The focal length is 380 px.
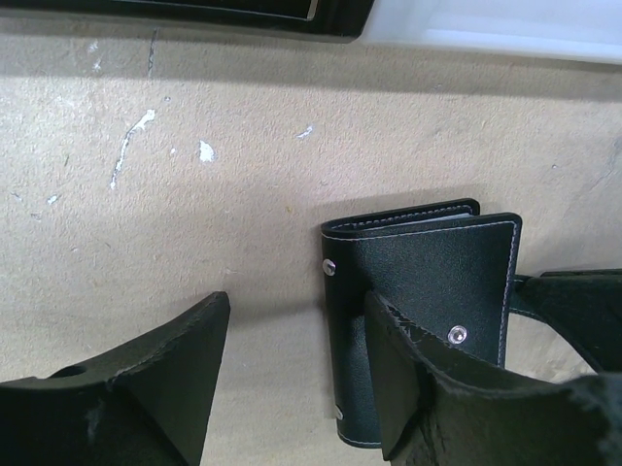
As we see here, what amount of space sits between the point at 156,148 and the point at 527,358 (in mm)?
211

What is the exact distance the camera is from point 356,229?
0.145 meters

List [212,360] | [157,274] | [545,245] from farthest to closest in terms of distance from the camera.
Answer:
[545,245], [157,274], [212,360]

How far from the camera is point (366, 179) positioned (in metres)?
0.151

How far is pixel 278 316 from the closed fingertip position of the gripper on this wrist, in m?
0.018

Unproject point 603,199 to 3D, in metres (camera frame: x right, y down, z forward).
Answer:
(0.142, -0.018, 0.184)

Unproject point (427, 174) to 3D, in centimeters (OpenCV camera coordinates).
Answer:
(4.6, -2.6, 15.7)

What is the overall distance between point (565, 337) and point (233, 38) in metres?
0.179

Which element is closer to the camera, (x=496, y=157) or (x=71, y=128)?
(x=71, y=128)

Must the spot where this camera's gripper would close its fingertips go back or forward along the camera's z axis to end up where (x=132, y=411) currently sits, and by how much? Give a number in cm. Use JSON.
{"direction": "back", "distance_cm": 8.0}

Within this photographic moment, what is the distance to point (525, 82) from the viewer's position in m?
0.155

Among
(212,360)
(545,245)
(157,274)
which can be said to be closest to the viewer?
(212,360)

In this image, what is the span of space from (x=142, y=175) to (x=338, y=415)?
131 millimetres

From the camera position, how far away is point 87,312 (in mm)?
141

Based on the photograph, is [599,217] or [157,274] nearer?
[157,274]

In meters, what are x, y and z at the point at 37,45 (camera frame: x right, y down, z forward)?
(-0.084, -0.058, 0.113)

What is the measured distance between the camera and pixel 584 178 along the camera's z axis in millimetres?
178

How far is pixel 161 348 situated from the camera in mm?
87

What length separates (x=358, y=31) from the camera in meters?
0.103

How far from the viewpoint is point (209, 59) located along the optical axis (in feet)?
0.410

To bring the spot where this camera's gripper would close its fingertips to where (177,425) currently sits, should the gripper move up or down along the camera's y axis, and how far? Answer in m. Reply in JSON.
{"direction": "down", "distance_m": 0.021}

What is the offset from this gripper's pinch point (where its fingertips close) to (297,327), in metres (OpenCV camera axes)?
(0.000, 0.015, 0.017)

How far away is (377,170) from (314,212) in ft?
0.100

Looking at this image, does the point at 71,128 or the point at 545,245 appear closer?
the point at 71,128

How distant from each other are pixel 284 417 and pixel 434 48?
0.165m

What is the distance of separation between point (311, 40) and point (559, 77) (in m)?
0.117

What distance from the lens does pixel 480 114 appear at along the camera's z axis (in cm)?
15.5
